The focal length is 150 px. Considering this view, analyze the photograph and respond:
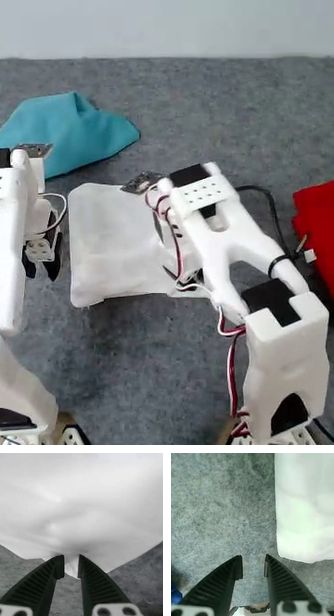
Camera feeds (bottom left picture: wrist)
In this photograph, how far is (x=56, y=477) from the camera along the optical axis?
9.5 centimetres

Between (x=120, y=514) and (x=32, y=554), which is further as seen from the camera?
(x=32, y=554)

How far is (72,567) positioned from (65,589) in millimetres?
39

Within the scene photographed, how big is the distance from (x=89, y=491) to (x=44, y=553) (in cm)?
7.0

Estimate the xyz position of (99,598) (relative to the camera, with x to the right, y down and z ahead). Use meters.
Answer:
(0.010, 0.035, 0.086)

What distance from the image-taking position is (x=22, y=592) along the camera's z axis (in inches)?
3.31

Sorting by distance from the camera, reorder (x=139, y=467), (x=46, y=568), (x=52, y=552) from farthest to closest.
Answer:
(x=52, y=552), (x=46, y=568), (x=139, y=467)

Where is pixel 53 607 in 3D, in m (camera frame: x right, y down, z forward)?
(-0.036, 0.095, 0.198)

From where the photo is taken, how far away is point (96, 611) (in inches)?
2.82

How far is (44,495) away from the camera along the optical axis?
103 mm

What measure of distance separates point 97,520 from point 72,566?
0.186 feet

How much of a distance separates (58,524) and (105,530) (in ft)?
0.118

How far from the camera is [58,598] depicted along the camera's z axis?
7.21 inches

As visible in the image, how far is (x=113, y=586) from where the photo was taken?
9.4cm

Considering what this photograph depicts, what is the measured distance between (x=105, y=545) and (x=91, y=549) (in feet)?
0.039

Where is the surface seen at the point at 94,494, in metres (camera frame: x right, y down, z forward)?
(0.009, -0.026, 0.100)

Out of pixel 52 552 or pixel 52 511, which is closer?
pixel 52 511

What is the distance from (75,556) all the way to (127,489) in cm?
7.1

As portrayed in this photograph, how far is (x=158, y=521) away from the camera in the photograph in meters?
0.109

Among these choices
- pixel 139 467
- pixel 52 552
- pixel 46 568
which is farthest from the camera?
pixel 52 552

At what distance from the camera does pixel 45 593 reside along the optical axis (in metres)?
0.089

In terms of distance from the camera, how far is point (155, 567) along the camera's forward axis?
0.138 meters

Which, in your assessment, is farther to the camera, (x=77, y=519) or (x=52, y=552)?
(x=52, y=552)
